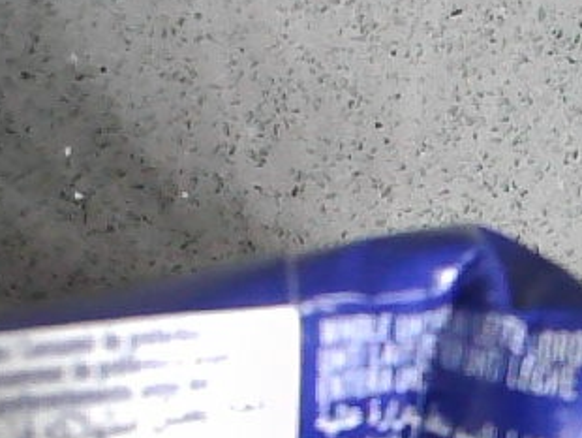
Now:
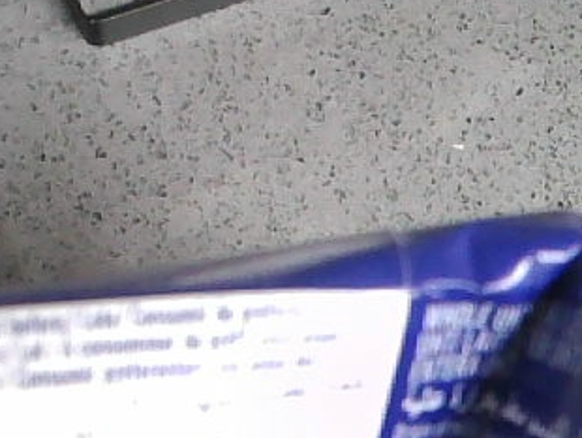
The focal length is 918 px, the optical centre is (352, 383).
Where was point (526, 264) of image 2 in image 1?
moved
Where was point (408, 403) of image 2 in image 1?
moved
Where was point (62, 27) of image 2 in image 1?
out of view
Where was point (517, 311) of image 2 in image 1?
moved
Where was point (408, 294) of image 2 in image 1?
moved
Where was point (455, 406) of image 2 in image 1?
moved
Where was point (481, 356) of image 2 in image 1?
moved
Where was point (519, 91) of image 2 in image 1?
out of view
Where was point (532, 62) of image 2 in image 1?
out of view
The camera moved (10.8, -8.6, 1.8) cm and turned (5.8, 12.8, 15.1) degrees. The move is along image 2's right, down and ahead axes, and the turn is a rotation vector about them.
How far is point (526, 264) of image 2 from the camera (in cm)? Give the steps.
In image 1: it moved, so can't triangulate
Depth ~ 7.6 cm
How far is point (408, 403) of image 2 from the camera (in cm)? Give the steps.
In image 1: it moved, so can't triangulate
Depth ~ 7.9 cm
